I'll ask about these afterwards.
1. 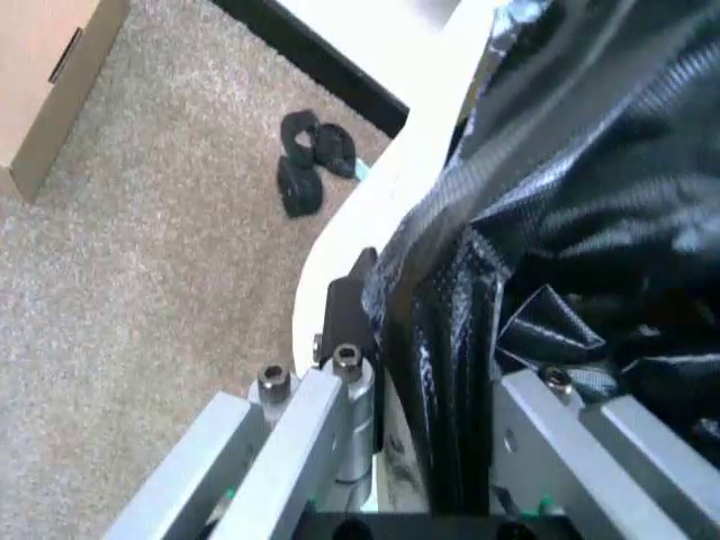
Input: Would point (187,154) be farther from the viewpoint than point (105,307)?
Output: yes
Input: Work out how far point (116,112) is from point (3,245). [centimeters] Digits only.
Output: 13.9
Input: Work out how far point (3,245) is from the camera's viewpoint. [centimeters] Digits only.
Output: 30.3
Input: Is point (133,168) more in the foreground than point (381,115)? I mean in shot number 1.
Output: yes
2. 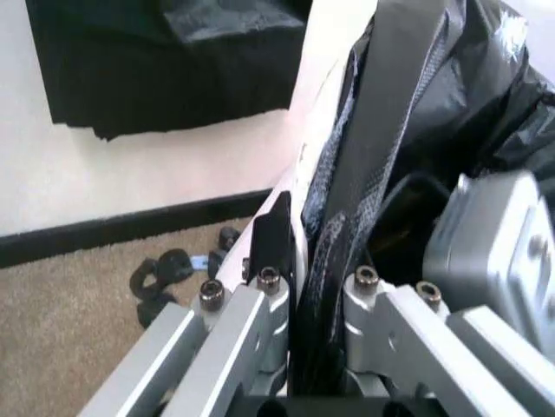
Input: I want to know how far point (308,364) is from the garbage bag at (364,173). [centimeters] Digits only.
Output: 5.4
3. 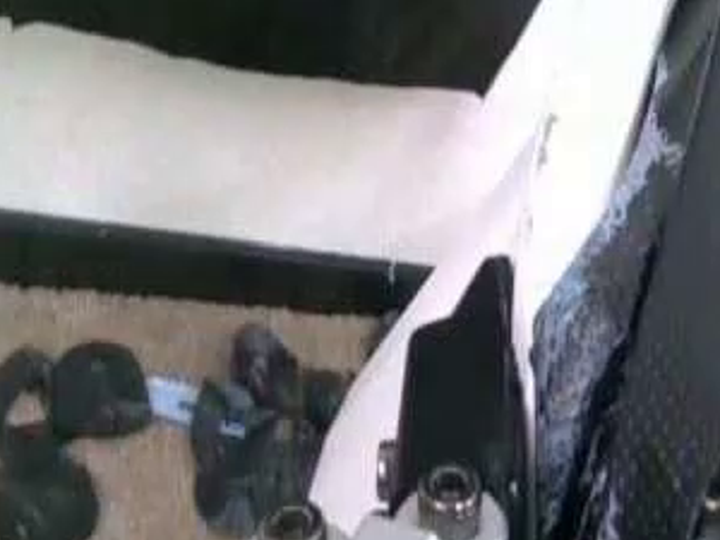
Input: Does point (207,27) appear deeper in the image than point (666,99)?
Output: yes
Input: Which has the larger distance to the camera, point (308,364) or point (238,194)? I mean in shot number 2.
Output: point (238,194)
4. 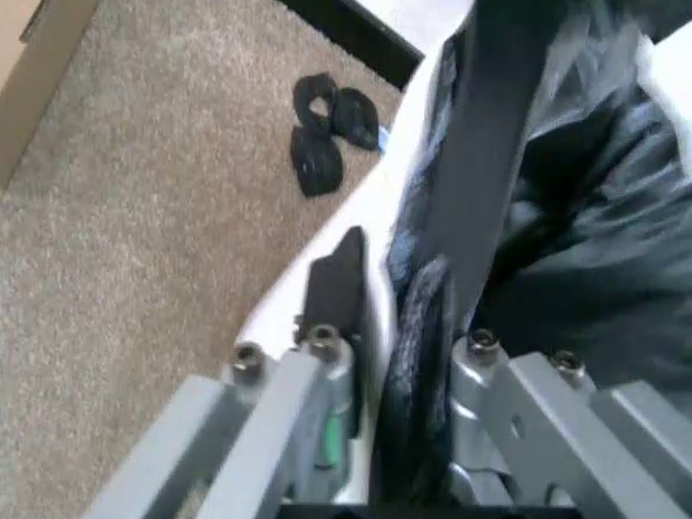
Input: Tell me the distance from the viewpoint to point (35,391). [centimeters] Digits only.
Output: 26.9
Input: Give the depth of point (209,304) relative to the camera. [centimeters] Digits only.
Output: 34.3
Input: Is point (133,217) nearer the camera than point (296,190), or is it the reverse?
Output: point (133,217)
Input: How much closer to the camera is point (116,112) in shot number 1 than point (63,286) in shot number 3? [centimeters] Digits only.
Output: 21.9
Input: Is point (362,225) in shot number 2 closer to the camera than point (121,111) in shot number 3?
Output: yes
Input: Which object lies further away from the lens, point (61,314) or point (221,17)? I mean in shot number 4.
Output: point (221,17)
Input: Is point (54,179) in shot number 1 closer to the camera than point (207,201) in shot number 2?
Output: yes
